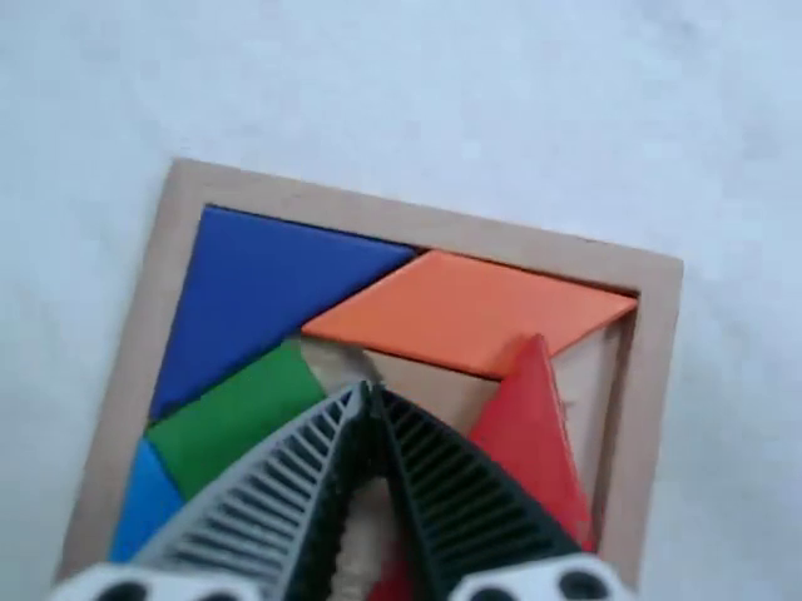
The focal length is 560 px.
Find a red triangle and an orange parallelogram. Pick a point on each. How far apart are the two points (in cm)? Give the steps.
Red triangle: pixel (534, 427), depth ≈ 11.9 cm
Orange parallelogram: pixel (469, 314), depth ≈ 13.3 cm
Gap in the image plane ≈ 2.6 cm
Depth gap = 13.3 − 11.9 = 1.4 cm
Distance = √(gap in the image plane² + depth gap²) = √(2.6² + 1.4²) = 3.0 cm
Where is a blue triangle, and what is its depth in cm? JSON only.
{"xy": [262, 294], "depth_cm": 13.3}
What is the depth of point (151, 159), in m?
0.141
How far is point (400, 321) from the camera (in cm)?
13.2
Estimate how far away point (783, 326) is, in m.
0.144
